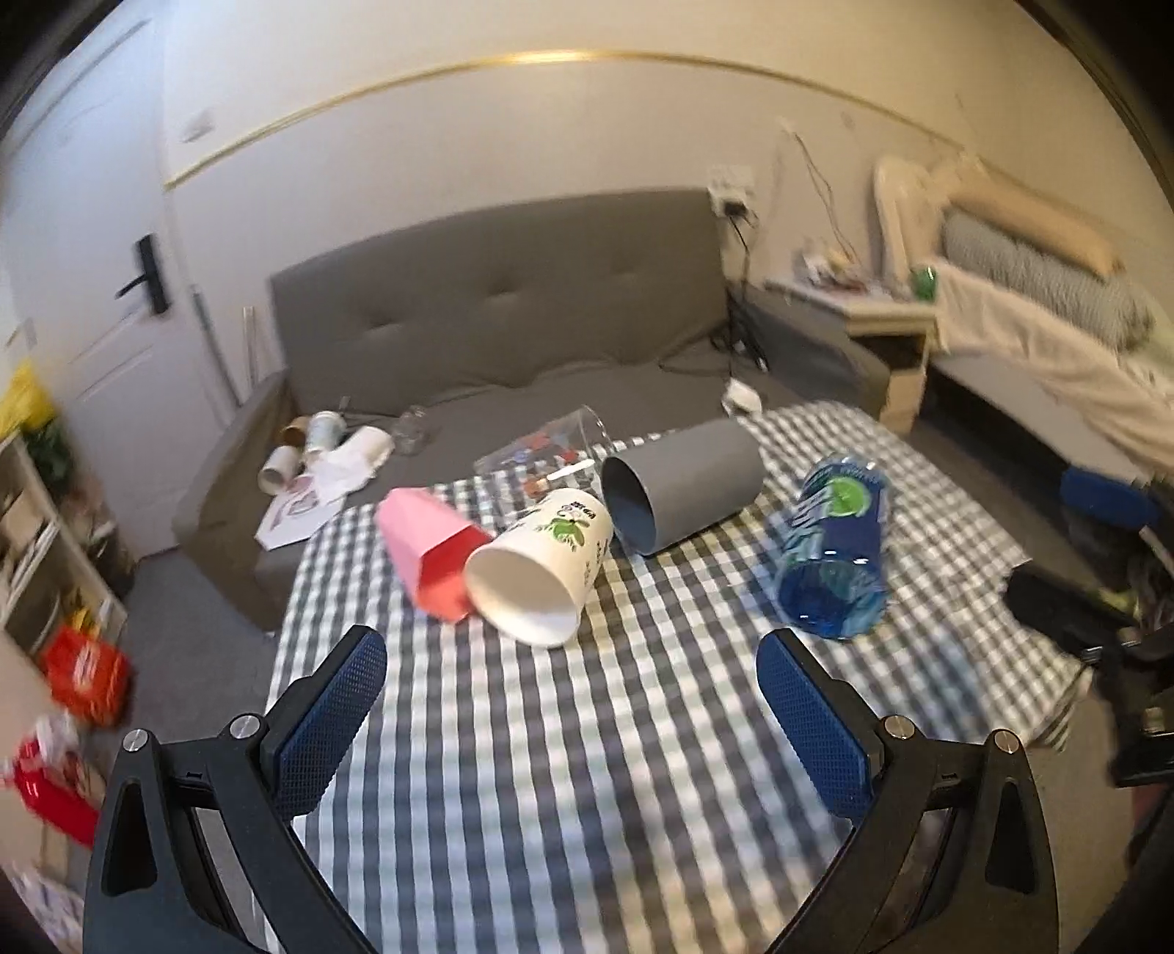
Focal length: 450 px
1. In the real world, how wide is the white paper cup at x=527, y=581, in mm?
60 mm
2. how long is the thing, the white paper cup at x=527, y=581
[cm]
10 cm
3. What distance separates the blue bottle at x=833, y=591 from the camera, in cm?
21 cm
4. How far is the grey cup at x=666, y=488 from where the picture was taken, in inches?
11 in
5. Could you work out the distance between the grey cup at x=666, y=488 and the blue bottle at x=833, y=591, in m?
0.12 m
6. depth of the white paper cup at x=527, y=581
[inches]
10 in
